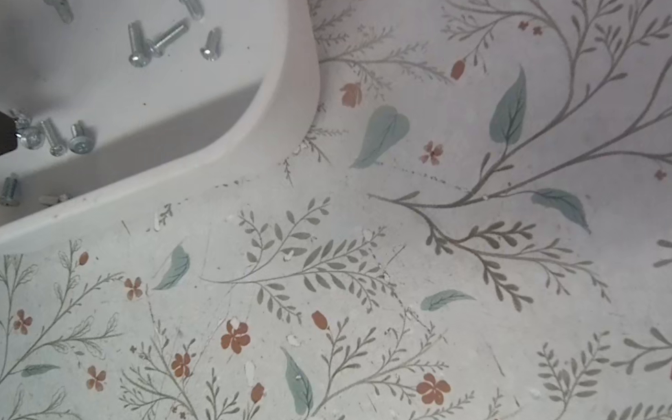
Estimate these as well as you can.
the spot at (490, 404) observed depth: 197 millimeters.
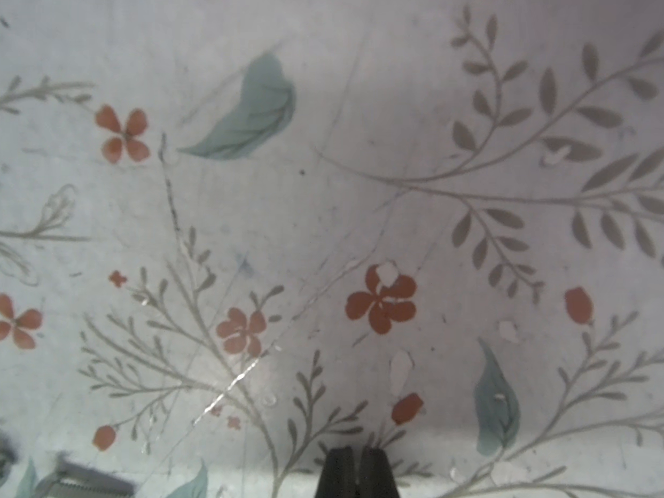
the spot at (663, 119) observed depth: 76 millimeters.
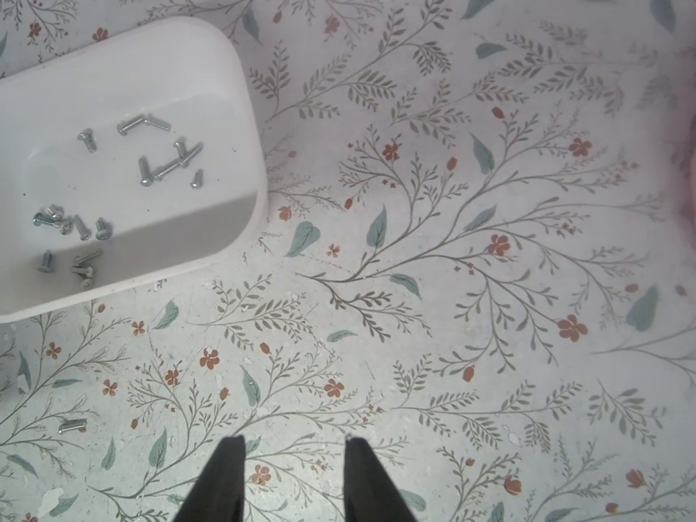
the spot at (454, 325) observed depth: 276 millimeters.
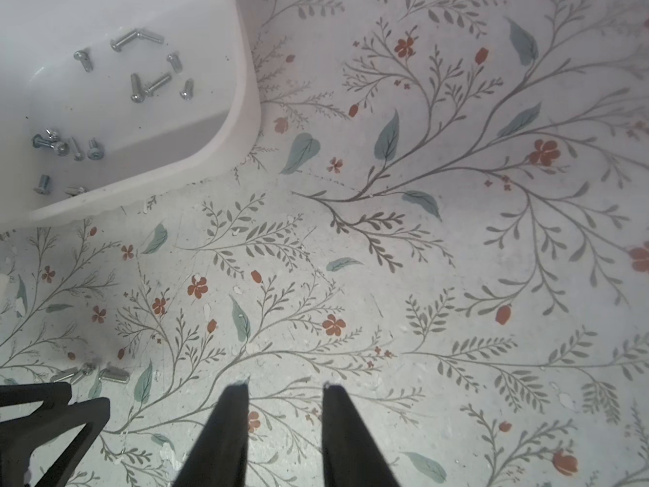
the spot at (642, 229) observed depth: 209 millimeters.
